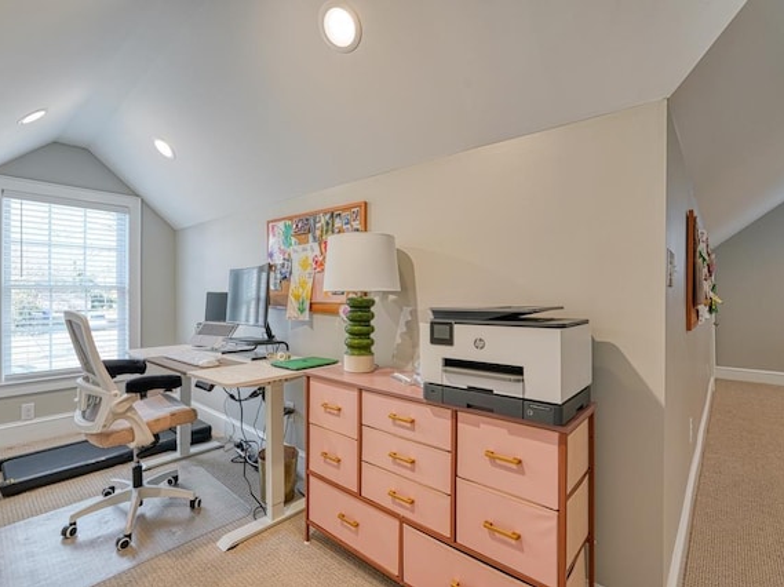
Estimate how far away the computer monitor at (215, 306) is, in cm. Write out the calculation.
Opposite edges: (216, 291), (216, 321)
Physical size ≈ 24.8 cm
Size in pixels = 321 − 291 = 30 px
Focal length ≈ 400 px
Depth = focal length × physical size / size in pixels = 400 × 24.8 / 30 = 330.7 cm
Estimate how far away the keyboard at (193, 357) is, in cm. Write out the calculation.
Opposite edges: (166, 354), (220, 361)
Physical size ≈ 36.9 cm
Size in pixels = √((220 − 166)² + (361 − 354)²) = 54 px
Depth = focal length × physical size / size in pixels = 400 × 36.9 / 54 = 273.3 cm
